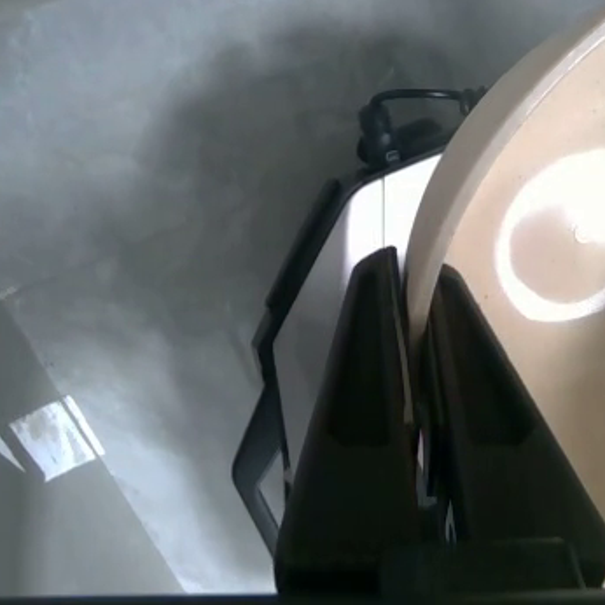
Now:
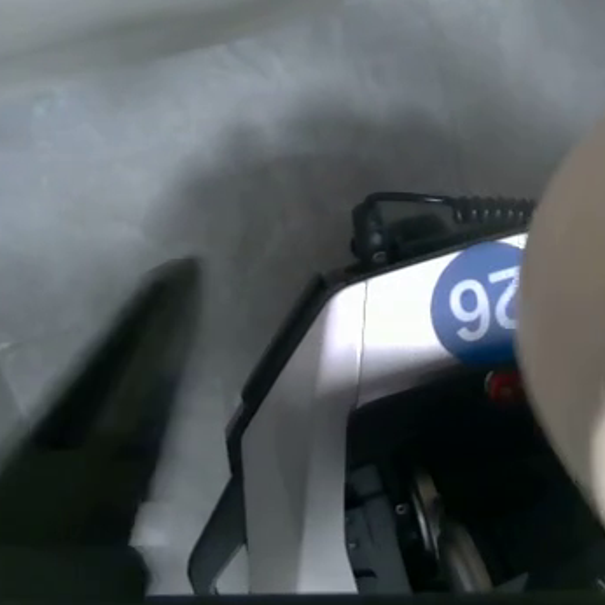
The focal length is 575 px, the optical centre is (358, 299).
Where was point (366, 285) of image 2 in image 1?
[382, 182]
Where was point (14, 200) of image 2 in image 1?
[1, 138]
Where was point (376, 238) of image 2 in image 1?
[385, 138]
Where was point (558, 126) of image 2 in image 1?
[543, 23]
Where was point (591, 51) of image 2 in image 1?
out of view
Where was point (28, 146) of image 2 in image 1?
[8, 79]
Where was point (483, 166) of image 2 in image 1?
[472, 70]
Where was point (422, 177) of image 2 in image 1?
[412, 85]
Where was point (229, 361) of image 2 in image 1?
[237, 286]
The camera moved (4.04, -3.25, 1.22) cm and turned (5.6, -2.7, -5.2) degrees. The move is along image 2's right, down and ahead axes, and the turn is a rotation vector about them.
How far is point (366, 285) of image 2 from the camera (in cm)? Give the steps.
In image 1: (382, 182)
Lens distortion: small
Corrected for the turn = (382, 182) rotated by (-5.6, 2.7, 5.2) degrees = (417, 243)
Disparity in x = 417 - 366 = 51 px
Pixels from centre = 417 - 358 = 59 px
Depth = (focal length * move right - pixels from centre * move ahead) / disparity = (575 * 4.04 - 59 * 1.22) / 51 = (2323 - 71.98) / 51 = 2251.02 / 51 = 44.1 cm
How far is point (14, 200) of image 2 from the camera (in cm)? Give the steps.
In image 1: (1, 138)
Lens distortion: small
Corrected for the turn = (1, 138) rotated by (-5.6, 2.7, 5.2) degrees = (58, 172)
Disparity in x = 58 - 14 = 44 px
Pixels from centre = 58 - 358 = -300 px
Depth = (focal length * move right - pixels from centre * move ahead) / disparity = (575 * 4.04 - (-300) * 1.22) / 44 = (2323 - (-366)) / 44 = 2689 / 44 = 61.1 cm
